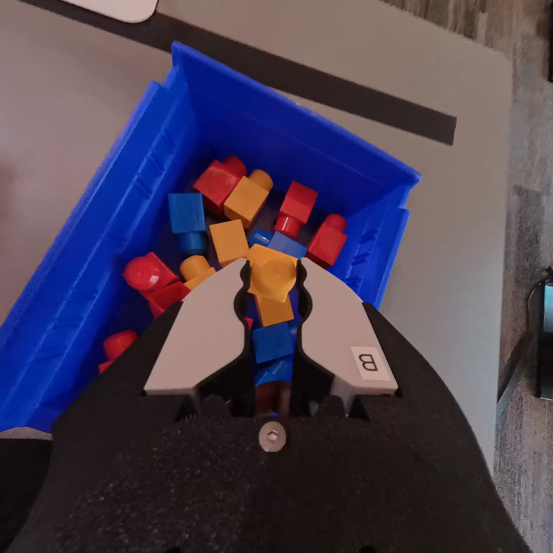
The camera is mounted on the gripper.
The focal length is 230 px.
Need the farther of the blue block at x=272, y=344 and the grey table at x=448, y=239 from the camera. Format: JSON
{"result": "grey table"}
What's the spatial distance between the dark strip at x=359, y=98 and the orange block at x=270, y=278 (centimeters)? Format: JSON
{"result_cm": 31.9}
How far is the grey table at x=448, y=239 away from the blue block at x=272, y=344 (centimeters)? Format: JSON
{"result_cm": 27.6}
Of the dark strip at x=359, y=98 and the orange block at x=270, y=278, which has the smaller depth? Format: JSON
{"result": "orange block"}
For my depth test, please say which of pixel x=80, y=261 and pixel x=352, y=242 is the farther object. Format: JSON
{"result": "pixel x=352, y=242"}
